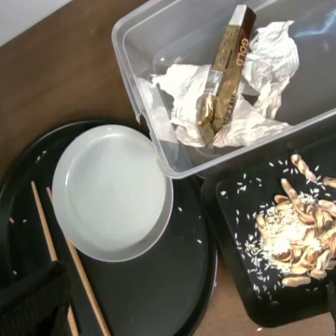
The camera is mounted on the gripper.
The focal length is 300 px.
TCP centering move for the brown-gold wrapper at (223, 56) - right: 2.8 centimetres, up: 4.1 centimetres
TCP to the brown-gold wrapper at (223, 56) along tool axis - 31.5 centimetres
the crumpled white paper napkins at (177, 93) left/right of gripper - left
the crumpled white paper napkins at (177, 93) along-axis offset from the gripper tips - 31.8 centimetres
